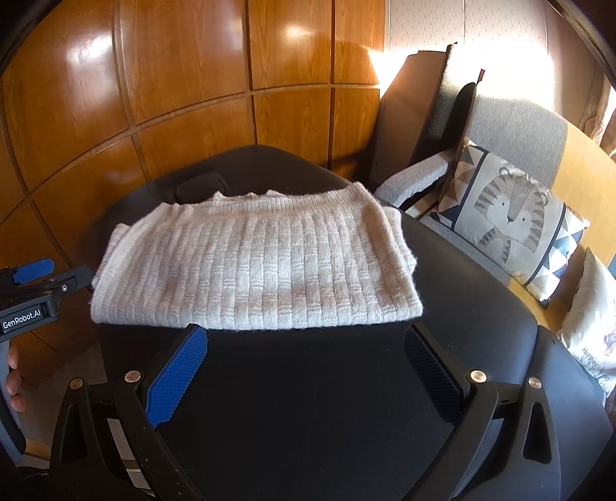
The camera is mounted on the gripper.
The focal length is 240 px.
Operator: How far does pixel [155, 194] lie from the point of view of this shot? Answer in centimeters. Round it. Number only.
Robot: 48
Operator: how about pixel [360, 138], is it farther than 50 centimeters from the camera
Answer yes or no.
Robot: Yes.
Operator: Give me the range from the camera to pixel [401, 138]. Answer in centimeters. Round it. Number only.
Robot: 101
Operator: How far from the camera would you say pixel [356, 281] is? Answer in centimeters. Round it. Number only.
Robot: 27
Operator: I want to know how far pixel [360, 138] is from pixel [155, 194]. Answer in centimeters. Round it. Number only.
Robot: 103
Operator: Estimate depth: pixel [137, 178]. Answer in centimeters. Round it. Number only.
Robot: 52
